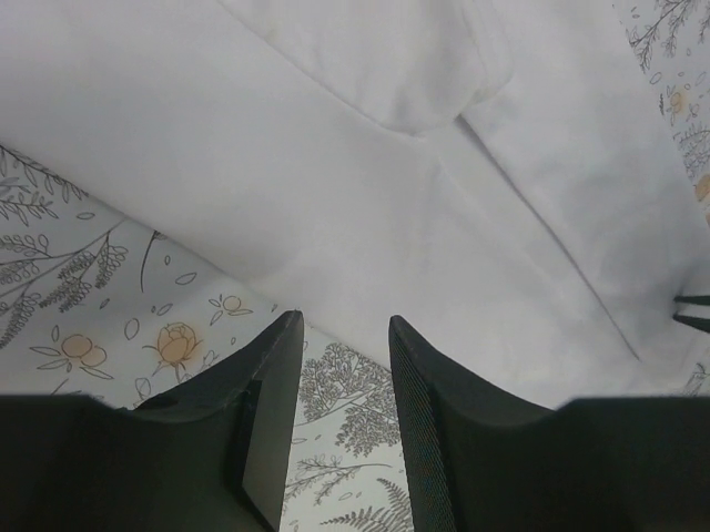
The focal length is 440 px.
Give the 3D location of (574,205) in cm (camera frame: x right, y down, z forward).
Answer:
(14.0, -4.0, 26.6)

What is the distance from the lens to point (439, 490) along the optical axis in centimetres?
6.4

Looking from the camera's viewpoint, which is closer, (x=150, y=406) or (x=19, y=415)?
(x=19, y=415)

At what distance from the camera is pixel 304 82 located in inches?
7.12

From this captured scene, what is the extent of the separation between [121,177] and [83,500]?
155mm

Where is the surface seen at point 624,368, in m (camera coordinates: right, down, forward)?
(0.225, 0.080, 0.349)

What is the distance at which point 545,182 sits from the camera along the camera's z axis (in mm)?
251

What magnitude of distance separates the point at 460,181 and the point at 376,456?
0.170 meters

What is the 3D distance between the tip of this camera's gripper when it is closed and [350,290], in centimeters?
7.1

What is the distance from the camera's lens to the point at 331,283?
0.215 meters

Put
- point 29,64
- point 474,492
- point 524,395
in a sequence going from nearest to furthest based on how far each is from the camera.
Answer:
point 474,492, point 29,64, point 524,395

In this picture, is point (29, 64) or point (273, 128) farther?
point (273, 128)

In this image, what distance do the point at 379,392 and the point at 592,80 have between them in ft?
0.703

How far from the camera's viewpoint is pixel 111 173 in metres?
0.162

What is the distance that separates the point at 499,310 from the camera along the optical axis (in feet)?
0.884

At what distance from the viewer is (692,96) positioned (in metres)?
0.282

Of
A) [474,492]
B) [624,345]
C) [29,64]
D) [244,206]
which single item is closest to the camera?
[474,492]

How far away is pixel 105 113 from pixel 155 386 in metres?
0.116

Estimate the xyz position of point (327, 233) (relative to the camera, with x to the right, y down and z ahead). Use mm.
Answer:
(-9, -17, 206)

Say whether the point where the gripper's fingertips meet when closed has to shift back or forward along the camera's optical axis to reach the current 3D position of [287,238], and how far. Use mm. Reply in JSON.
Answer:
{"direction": "forward", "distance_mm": 49}

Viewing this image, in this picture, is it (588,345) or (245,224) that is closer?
(245,224)

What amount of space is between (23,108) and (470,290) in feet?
0.728

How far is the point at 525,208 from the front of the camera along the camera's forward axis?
25.2 cm

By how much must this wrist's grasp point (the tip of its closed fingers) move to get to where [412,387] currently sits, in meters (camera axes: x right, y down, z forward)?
(0.014, 0.005, -0.065)

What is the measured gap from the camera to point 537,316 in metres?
0.286

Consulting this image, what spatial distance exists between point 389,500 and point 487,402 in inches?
9.63

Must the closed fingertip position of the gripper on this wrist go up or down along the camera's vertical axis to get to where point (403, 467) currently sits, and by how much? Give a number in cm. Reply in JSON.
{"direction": "down", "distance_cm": 2.7}
